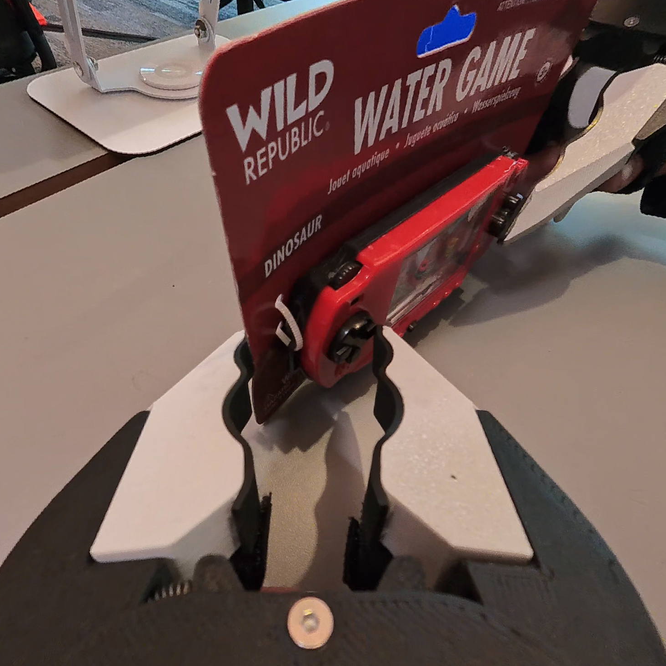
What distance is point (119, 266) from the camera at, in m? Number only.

0.229

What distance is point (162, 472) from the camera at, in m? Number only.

0.071

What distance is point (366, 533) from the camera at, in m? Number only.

0.151

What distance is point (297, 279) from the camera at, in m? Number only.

0.126

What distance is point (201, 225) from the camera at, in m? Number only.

0.261

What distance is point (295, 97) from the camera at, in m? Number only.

0.087

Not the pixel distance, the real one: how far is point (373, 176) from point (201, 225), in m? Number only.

0.171

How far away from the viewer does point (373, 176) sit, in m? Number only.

0.129

